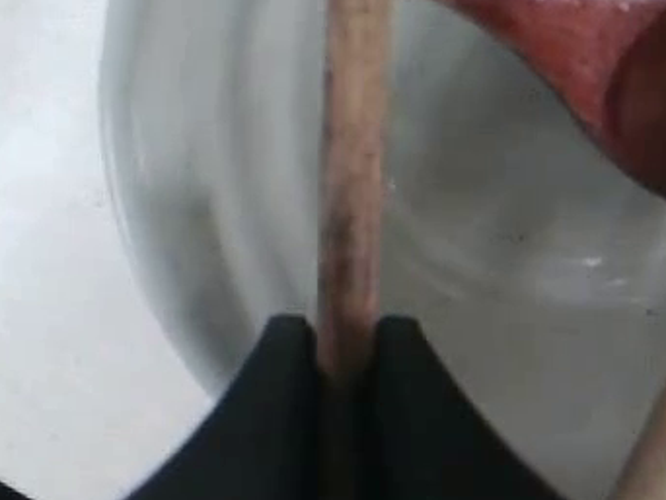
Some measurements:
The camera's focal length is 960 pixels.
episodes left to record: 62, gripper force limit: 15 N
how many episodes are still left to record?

62 episodes

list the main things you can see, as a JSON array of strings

["gripper fingers", "wooden stick", "round pale dish", "red object", "white surface"]

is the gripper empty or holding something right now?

holding something

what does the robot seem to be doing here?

moving a stick over a dish

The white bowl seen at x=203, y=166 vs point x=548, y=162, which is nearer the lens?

the white bowl seen at x=203, y=166

